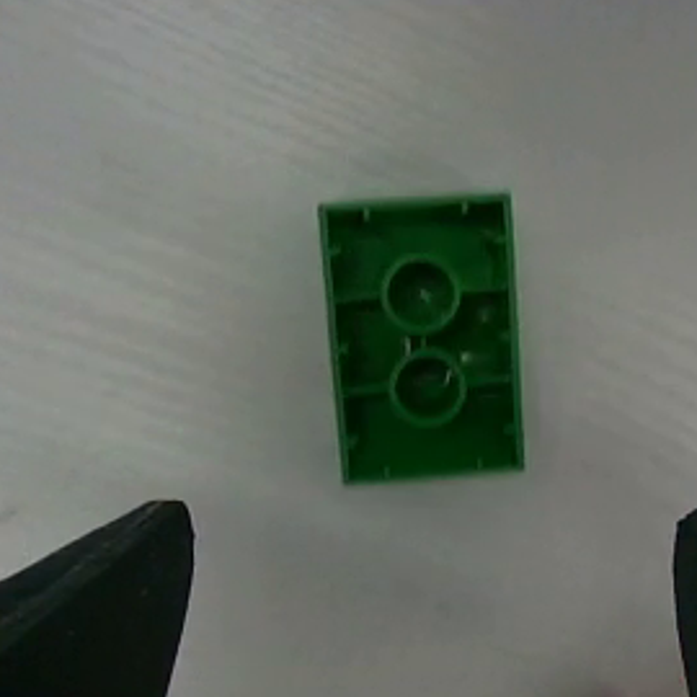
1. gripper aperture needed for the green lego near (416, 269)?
I'd say 3.1 centimetres.
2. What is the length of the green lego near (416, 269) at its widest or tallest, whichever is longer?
Estimated 4.6 centimetres.
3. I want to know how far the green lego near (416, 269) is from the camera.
Close to 16.4 centimetres.
